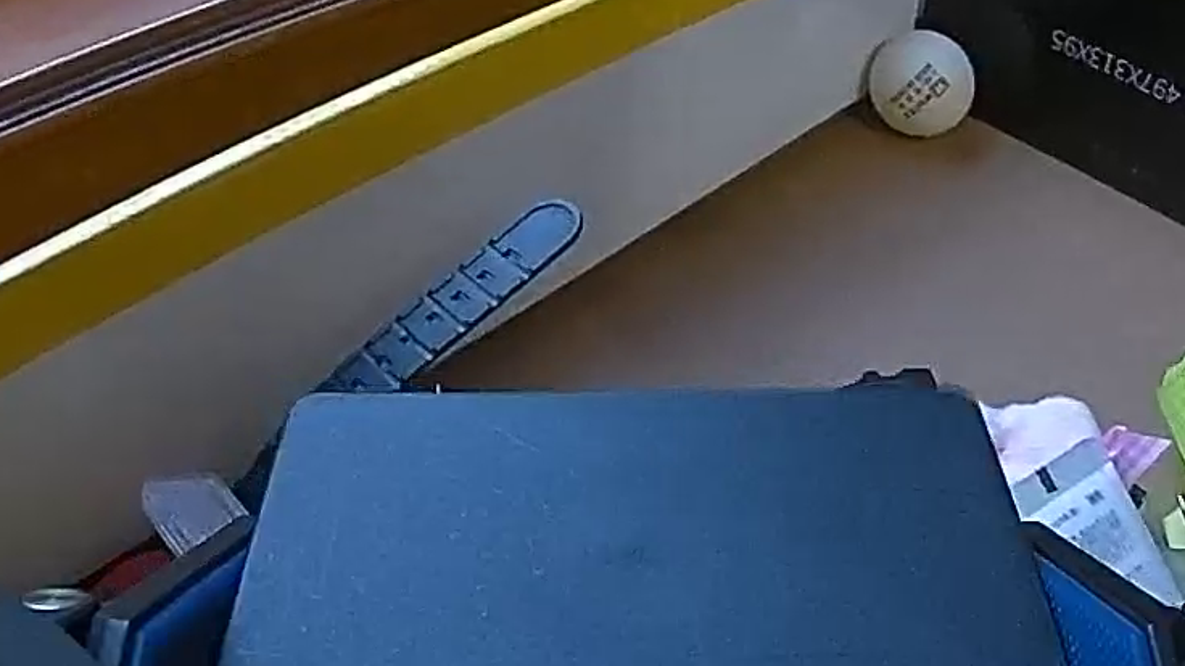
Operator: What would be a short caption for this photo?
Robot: Gripper near a strap and white ball
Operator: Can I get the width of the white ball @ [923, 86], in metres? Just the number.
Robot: 0.042
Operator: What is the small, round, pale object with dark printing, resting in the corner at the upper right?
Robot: It is a white ball that looks like a table tennis ball.
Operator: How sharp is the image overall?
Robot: The image is somewhat soft and grainy, with fine details smeared.
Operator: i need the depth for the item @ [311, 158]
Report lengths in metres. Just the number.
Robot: 0.281
